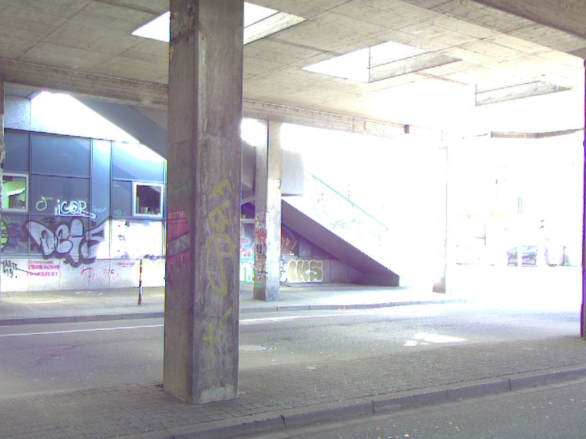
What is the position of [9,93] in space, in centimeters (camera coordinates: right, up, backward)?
(-726, 312, -1527)

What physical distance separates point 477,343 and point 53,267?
11.3m

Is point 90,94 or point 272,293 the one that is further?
point 272,293

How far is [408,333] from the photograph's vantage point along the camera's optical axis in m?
10.2

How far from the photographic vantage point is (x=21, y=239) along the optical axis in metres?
15.5

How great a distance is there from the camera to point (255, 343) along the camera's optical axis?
28.9 ft

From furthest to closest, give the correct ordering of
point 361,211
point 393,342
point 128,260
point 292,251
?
1. point 361,211
2. point 292,251
3. point 128,260
4. point 393,342

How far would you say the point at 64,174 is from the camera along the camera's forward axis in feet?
53.7

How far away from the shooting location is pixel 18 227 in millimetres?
15408

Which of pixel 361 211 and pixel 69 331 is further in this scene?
pixel 361 211

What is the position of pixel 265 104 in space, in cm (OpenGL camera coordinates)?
(-74, 281, -1613)

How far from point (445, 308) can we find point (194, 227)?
1063 cm

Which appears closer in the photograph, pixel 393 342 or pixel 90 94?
pixel 393 342

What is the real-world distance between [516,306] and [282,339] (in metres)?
8.44

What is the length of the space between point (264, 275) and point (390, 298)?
12.1 ft

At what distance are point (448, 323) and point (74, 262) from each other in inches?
381

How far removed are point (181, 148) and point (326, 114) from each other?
12530 mm

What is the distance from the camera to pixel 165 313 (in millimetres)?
5409

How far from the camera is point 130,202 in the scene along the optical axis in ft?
57.4

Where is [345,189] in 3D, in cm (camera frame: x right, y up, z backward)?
(177, 105, -2301)

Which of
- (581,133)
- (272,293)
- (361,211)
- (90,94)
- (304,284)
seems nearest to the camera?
(581,133)

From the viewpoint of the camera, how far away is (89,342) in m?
8.55

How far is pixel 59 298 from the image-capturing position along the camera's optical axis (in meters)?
13.5
